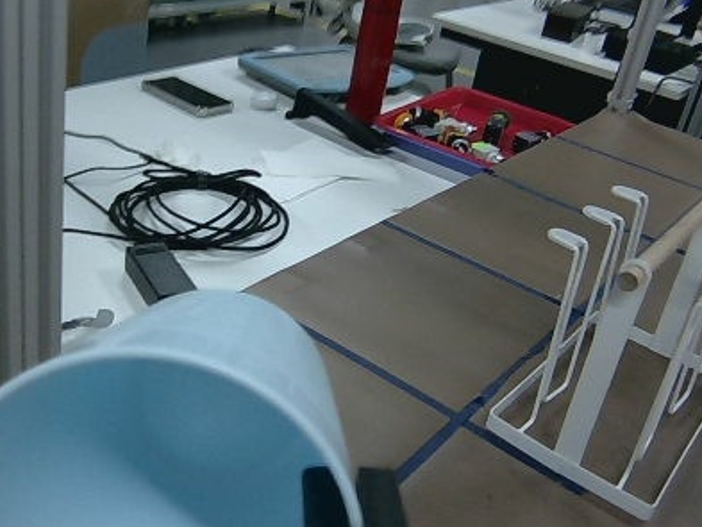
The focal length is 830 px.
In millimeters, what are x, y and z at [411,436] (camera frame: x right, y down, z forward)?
(46, 131, 641)

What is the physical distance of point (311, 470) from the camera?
0.159 metres

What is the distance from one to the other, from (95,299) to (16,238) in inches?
14.44

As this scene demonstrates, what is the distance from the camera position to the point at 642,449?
2.160 ft

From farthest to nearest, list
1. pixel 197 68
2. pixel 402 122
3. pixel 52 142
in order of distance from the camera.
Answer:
1. pixel 197 68
2. pixel 402 122
3. pixel 52 142

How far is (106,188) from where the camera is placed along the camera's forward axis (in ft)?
3.515

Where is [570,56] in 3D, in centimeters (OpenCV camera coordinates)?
(53.5, -50.7, 203.9)

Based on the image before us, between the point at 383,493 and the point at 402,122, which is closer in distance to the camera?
the point at 383,493

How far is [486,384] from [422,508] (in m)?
0.163

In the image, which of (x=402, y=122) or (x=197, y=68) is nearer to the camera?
(x=402, y=122)

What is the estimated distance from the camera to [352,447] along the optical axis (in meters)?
0.619

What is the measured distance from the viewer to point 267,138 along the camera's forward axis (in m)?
1.305

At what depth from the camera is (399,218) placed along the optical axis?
96.2cm

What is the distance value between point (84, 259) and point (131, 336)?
2.617 ft

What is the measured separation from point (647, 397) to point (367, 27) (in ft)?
2.699

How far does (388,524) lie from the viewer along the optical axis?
137mm

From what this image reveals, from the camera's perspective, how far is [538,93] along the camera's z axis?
2.139m

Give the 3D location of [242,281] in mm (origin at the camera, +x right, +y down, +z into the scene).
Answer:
(-123, 20, 931)

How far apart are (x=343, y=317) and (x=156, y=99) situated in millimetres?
766

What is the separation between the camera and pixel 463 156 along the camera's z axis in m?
1.289

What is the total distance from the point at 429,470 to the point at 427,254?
1.068 feet

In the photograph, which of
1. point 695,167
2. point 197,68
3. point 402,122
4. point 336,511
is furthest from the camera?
point 197,68
